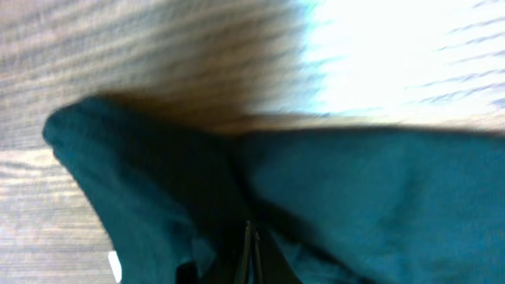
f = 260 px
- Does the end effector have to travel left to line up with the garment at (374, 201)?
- No
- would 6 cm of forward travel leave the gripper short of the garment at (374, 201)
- No
